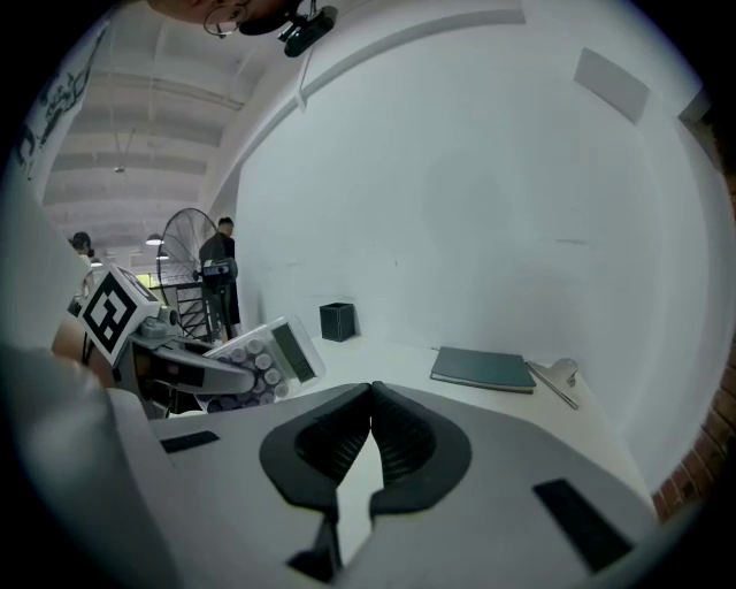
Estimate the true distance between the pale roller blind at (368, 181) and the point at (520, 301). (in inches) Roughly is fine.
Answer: No pale roller blind in this image.
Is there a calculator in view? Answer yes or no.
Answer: Yes.
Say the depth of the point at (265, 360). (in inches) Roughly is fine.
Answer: 7 inches.
